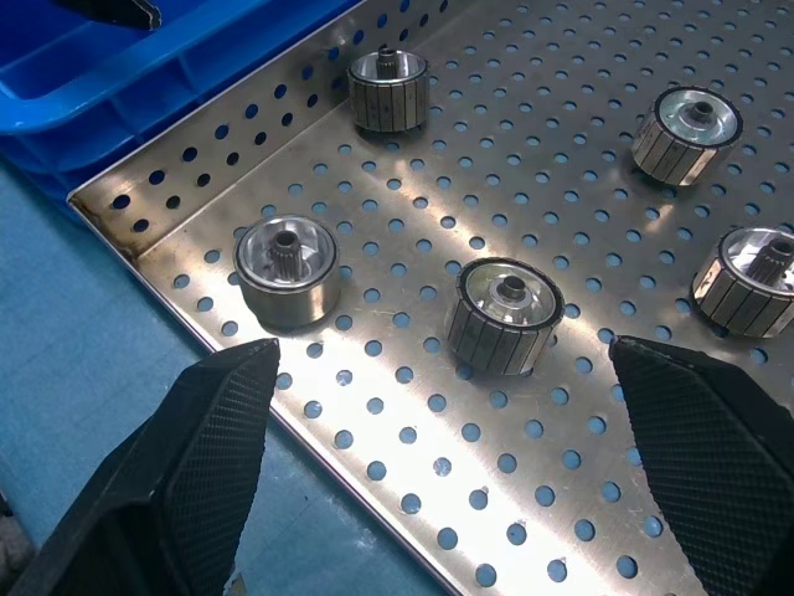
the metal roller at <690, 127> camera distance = 210 millimeters
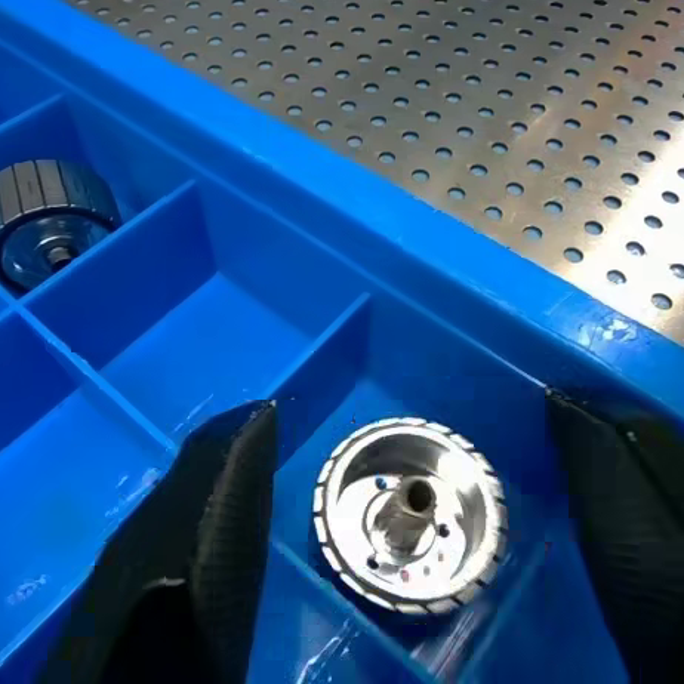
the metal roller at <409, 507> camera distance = 108 millimeters
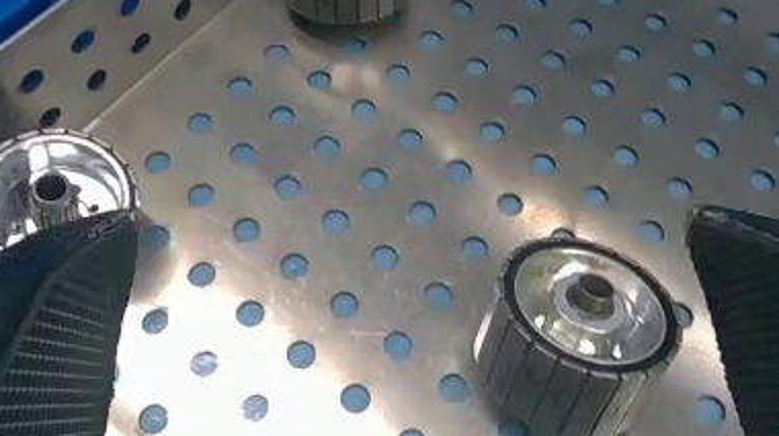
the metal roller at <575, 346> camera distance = 161 millimeters
